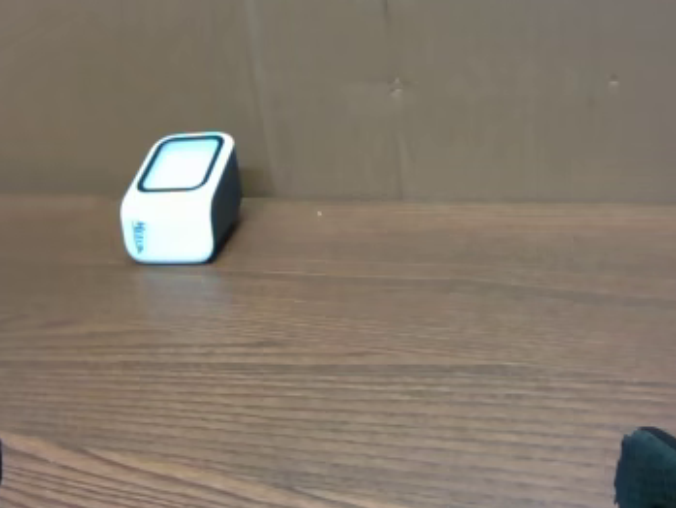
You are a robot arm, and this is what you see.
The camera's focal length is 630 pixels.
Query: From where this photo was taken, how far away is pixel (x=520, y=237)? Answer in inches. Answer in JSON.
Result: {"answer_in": 21.6}
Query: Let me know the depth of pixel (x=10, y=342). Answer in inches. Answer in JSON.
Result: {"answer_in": 19.4}
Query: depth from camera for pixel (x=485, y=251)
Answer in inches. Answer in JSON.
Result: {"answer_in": 21.0}
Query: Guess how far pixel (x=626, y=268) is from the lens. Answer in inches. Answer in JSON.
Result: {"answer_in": 19.2}
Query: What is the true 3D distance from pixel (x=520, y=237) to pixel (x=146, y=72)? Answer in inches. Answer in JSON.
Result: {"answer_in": 17.4}
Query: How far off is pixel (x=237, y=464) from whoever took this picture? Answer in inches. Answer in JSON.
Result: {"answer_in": 13.8}
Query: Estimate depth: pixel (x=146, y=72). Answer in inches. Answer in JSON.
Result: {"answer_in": 27.2}
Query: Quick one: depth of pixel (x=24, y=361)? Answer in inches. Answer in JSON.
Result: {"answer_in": 18.3}
